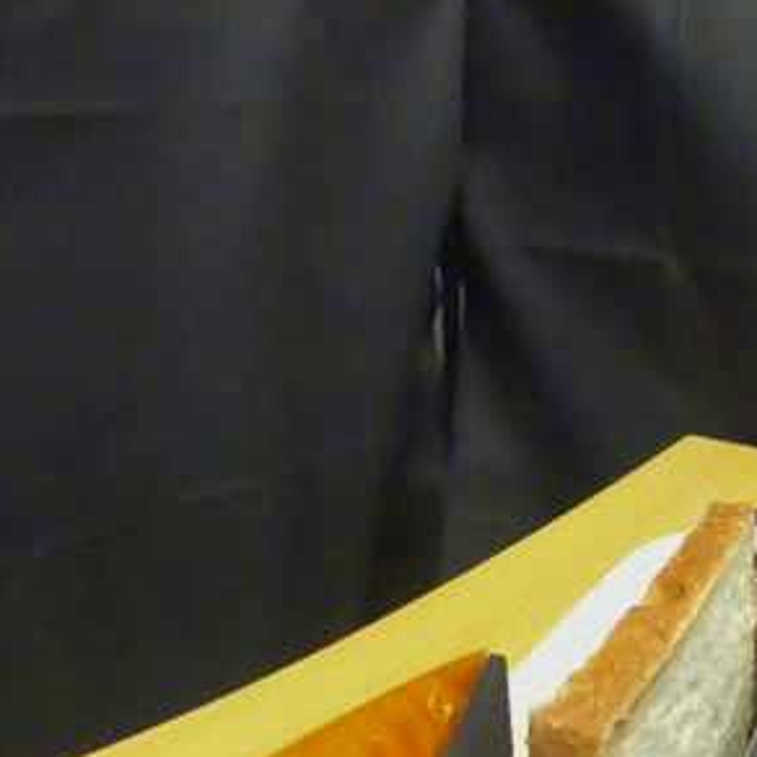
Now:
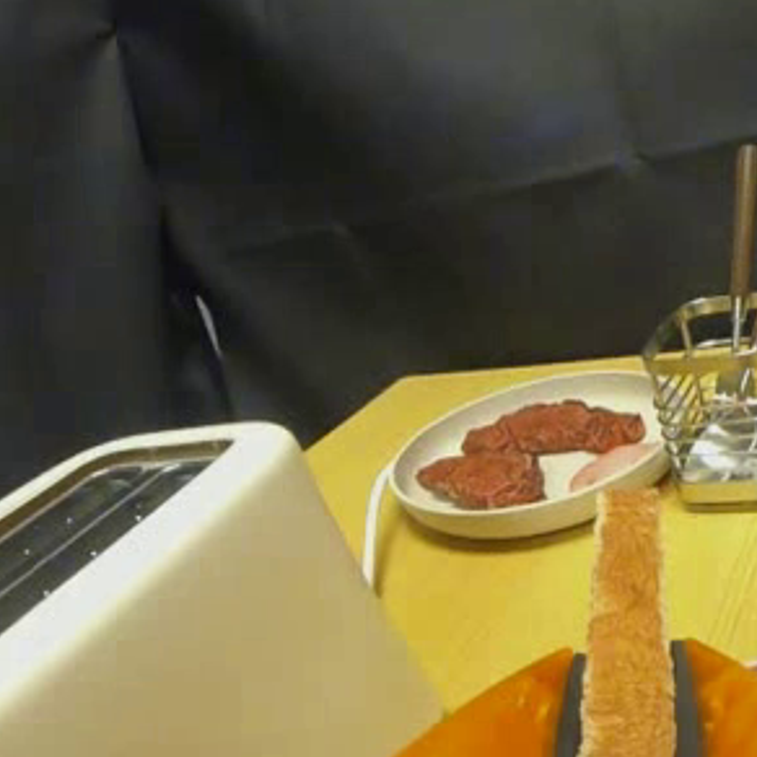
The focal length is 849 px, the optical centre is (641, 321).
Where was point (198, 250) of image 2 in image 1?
[492, 235]
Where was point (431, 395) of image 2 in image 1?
[735, 467]
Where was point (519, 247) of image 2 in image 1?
out of view
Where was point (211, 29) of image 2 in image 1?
[594, 15]
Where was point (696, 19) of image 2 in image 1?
out of view
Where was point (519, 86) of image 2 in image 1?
out of view
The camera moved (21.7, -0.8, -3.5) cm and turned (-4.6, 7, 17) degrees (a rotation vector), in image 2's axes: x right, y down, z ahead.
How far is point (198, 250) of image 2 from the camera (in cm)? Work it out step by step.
Same point in image 1: (492, 235)
Lens distortion: too large to triangulate
Estimated depth ≈ 89.4 cm
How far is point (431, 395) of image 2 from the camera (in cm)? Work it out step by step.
Same point in image 1: (735, 467)
Lens distortion: too large to triangulate
Estimated depth ≈ 76.2 cm
